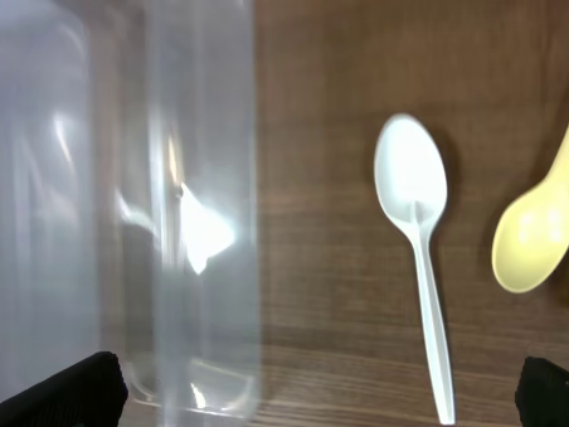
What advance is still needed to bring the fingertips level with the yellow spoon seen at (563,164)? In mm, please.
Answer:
117 millimetres ahead.
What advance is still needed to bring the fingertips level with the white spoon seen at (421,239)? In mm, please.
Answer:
124 millimetres ahead.
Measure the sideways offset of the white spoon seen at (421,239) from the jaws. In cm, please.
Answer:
5.3 centimetres right, approximately.
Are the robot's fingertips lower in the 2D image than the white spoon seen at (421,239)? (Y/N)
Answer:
Y.
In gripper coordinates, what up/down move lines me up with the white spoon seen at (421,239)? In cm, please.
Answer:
It's 2.7 centimetres down.
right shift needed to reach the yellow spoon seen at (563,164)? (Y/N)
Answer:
Y
